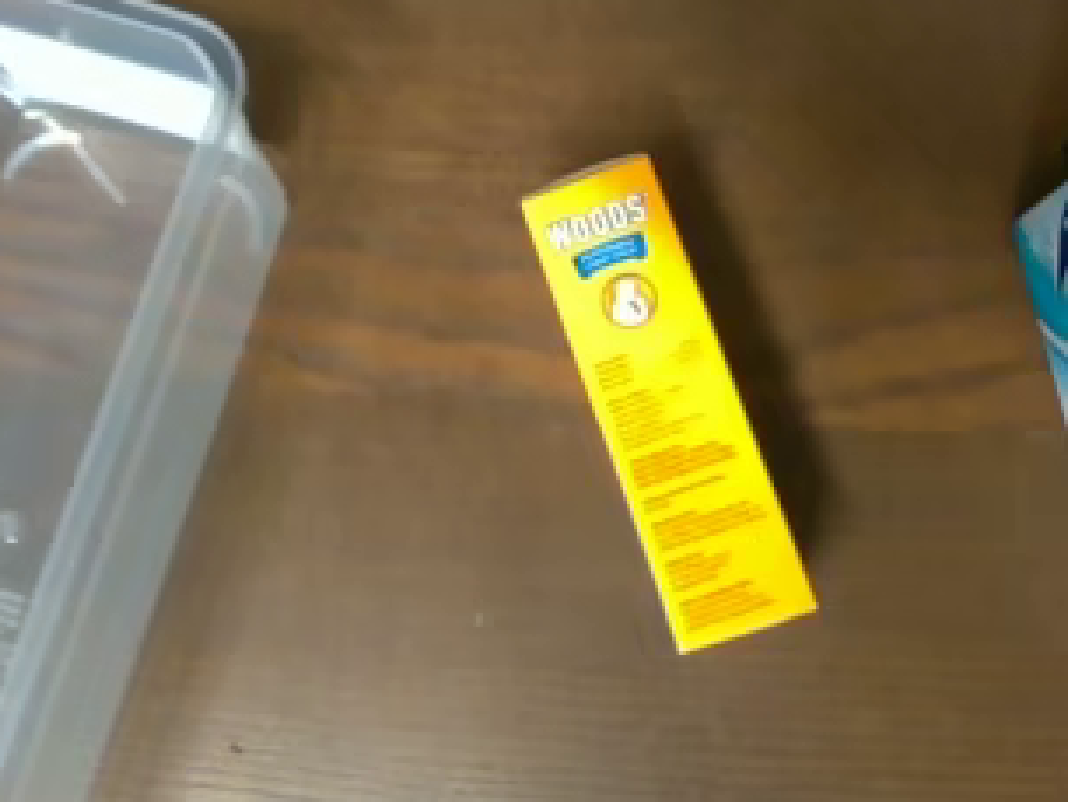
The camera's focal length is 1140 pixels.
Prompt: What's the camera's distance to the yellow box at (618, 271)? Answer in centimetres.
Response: 33.4 cm.

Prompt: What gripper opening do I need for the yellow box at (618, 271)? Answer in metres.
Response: 0.038 m.

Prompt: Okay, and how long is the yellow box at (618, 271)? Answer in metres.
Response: 0.142 m.

